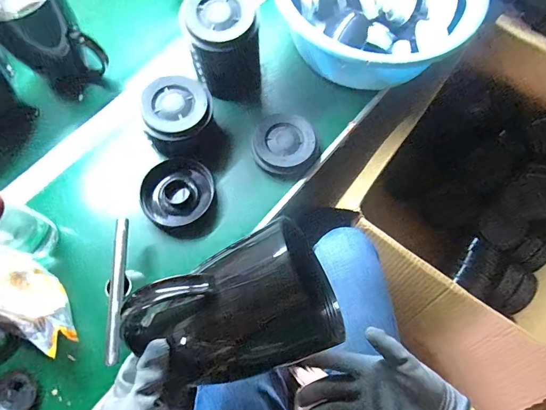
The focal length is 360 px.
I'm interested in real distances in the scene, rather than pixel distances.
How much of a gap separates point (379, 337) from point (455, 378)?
370mm

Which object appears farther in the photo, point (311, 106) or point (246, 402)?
point (311, 106)

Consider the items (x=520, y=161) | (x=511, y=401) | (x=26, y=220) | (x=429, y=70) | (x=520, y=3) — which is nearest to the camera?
(x=26, y=220)

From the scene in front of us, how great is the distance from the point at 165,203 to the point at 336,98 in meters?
0.389

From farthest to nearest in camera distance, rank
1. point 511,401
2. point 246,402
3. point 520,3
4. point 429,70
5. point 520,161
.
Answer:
point 520,3 → point 520,161 → point 429,70 → point 511,401 → point 246,402

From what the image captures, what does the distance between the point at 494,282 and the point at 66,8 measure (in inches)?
40.71

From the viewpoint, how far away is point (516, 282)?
85.3cm

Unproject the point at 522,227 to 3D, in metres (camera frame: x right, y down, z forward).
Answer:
(0.631, 0.056, 0.902)

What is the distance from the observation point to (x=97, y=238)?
2.096 ft

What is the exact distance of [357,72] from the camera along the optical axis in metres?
0.608

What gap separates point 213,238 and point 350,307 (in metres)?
0.263

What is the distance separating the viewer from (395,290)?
0.640m

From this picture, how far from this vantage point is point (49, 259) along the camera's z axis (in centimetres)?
57.2

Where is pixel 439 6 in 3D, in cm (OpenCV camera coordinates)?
(30.7, -36.6, 65.8)

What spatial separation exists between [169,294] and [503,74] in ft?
3.320

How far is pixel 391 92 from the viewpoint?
2.422 feet

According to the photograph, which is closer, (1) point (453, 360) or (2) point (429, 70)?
(1) point (453, 360)

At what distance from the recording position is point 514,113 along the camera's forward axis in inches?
34.68

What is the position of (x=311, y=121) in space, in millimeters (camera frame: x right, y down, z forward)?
(77, -170, 724)

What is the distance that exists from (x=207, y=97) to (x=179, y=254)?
26.5 cm

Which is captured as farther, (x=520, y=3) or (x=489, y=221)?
(x=520, y=3)

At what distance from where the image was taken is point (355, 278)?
487 millimetres

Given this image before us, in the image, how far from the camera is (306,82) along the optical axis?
2.315 feet
